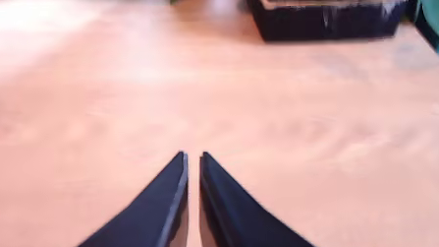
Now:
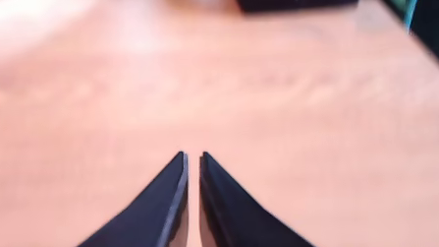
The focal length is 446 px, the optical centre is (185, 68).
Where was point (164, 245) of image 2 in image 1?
on the gripper
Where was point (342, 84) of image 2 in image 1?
[381, 136]
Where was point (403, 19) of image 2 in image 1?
[437, 47]
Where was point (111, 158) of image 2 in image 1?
hidden
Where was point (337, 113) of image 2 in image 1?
[377, 176]
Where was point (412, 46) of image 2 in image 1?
out of view
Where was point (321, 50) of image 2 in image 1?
[354, 89]
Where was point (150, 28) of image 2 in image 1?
[158, 50]
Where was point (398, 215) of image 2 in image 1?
out of view
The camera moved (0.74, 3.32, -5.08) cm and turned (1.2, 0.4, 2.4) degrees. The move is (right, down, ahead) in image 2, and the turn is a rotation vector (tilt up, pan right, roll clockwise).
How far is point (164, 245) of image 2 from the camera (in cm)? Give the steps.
In image 1: it moves with the camera, so can't triangulate
Depth by eye ≈ 8.6 cm
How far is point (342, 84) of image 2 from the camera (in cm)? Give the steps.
In image 1: (381, 136)
Lens distortion: small
Corrected for the turn = (381, 136) rotated by (-1.2, -0.4, -2.4) degrees = (381, 137)
Disparity in y = 137 - 84 = 53 px
Pixels from centre = 137 - 68 = 69 px
Depth = (focal length * move down - pixels from centre * move ahead) / disparity = (446 * 3.32 - 69 * (-5.08)) / 53 = (1480.72 - (-350.52)) / 53 = 1831.24 / 53 = 34.6 cm
